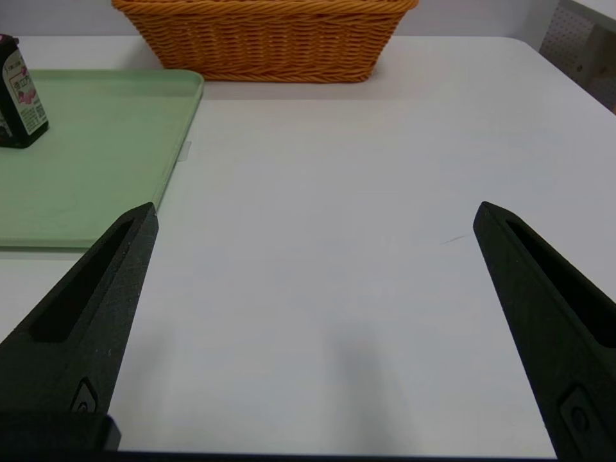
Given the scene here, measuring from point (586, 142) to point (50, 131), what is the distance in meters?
0.48

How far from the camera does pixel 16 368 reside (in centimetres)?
6.3

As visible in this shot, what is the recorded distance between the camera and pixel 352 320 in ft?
0.74

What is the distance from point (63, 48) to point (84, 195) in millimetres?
353

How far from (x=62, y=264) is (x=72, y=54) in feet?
1.28

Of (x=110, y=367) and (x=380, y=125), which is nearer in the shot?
(x=110, y=367)

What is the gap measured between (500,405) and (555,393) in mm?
128

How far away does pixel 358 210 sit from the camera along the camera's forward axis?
0.30 metres

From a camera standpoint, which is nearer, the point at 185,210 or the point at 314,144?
the point at 185,210

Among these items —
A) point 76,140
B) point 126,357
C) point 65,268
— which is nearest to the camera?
point 126,357

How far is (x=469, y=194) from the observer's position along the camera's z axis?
317 millimetres

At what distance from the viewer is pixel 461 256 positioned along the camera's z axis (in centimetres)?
26.7

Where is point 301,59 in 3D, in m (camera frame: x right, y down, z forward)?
(-0.007, -0.177, 0.432)

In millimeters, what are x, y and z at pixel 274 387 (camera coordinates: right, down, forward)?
(-16, 74, 195)

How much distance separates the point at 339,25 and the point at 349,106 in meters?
0.07

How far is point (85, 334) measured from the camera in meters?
0.07

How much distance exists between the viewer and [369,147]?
0.36 m

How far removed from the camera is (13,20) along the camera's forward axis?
0.55 metres

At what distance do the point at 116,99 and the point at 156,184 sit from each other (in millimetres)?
164

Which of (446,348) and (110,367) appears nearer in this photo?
(110,367)

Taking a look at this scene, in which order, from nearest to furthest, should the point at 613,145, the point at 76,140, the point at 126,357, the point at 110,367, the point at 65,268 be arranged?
the point at 110,367 < the point at 126,357 < the point at 65,268 < the point at 76,140 < the point at 613,145

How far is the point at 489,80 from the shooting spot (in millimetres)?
479

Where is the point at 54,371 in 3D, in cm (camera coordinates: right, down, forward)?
(-4.0, 2.2, 6.3)
